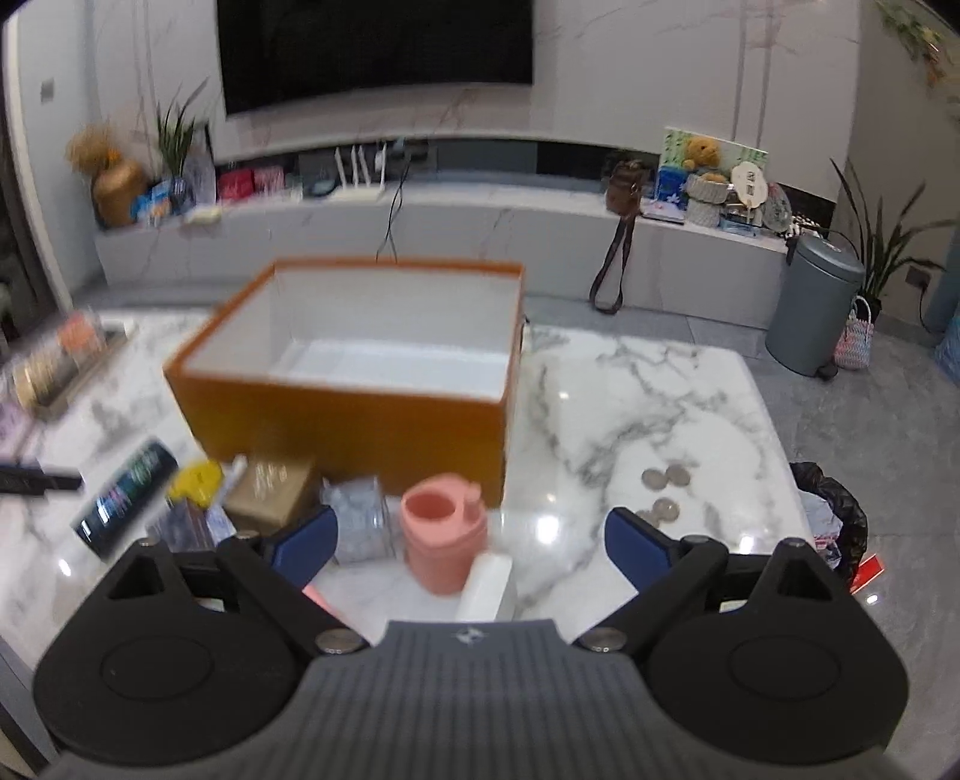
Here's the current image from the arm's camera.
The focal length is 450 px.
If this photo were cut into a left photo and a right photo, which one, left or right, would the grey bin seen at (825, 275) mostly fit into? Right.
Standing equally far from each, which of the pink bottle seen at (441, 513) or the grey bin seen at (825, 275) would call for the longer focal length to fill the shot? The pink bottle.
